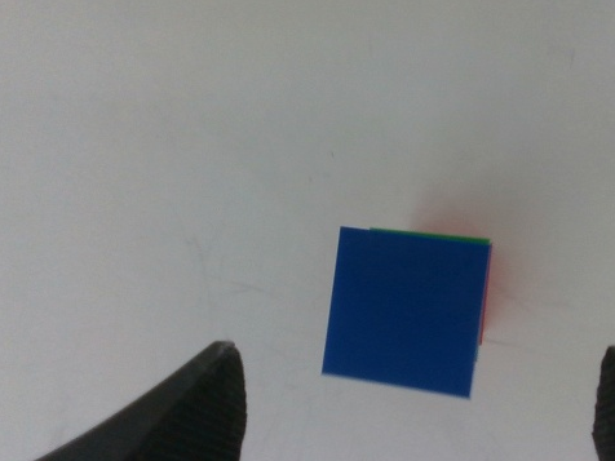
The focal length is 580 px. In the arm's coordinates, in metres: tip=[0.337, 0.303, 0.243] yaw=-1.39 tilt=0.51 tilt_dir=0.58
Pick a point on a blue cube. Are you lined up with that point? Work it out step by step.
Blue cube: pixel (403, 309)
Going straight down, the gripper lands at: (459, 350)
Gap right in the image ≈ -0.018 m
Gap up in the image ≈ 0.013 m
Image right, in the arm's axes = (cos(yaw), sin(yaw)) = (cos(-1.39), sin(-1.39)) = (0.180, -0.984)
Image up, in the arm's axes = (-sin(yaw), cos(yaw)) = (0.984, 0.180)
Move = gap right · image right + gap up · image up = -0.018 · (0.180, -0.984) + 0.013 · (0.984, 0.180) = (0.010, 0.020) m
Target = tip + move = (0.337, 0.303) + (0.010, 0.020) = (0.347, 0.323) m
Distance to move = √(0.010² + 0.020²) = 0.022 m
Lined up (within 0.02 m)? 0.022 ≥ 0.02, so no
